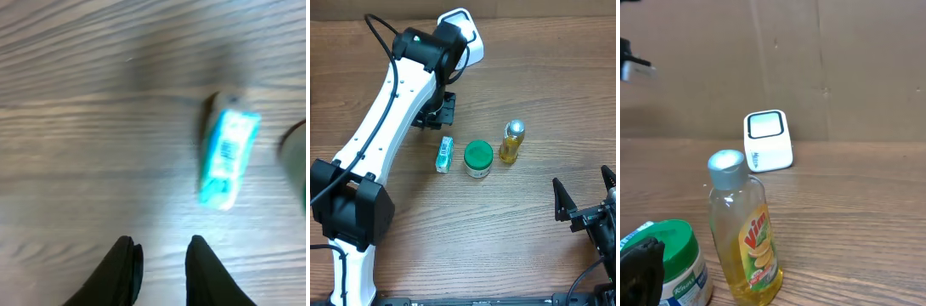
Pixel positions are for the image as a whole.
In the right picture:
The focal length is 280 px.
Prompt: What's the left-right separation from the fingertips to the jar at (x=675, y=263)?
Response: 4.8 inches to the left

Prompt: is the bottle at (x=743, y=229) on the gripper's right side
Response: no

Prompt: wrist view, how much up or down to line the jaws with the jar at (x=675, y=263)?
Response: 4.9 inches down

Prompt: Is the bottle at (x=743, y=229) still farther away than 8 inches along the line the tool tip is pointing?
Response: no

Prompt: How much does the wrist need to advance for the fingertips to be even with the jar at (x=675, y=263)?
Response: 4.4 inches

